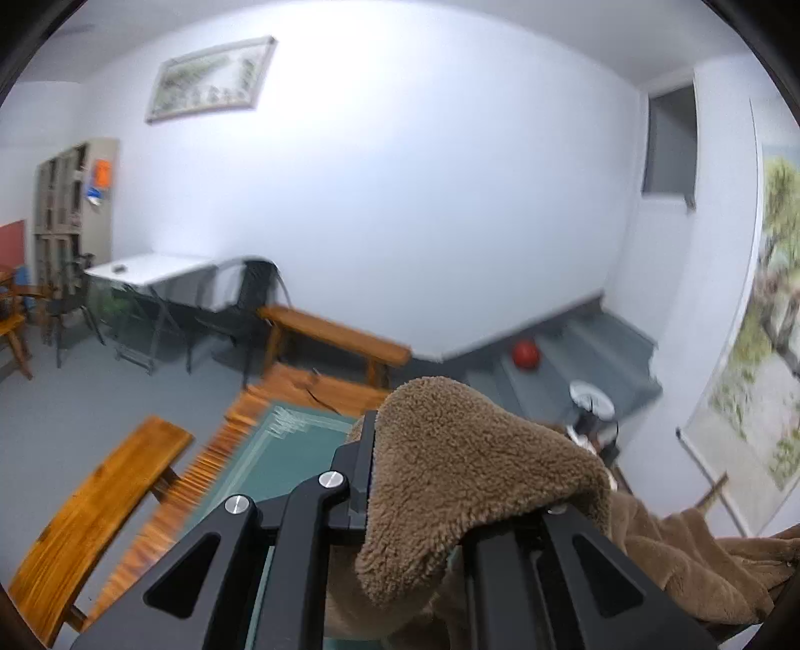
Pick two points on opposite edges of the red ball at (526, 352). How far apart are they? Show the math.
Actual size ≈ 21.0 cm
Edges: (526, 339), (526, 370)
Size in pixels = 370 - 339 = 31 px
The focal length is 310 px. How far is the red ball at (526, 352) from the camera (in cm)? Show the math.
Distance from the camera = focal length × actual size / size in pixels = 310 × 21.0 / 31 = 210.0 cm
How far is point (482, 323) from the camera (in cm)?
205.3
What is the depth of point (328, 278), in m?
1.991
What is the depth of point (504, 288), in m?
1.949
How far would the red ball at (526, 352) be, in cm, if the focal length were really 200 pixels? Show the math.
Distance from the camera = focal length × actual size / size in pixels = 200 × 21.0 / 31 = 135.5 cm
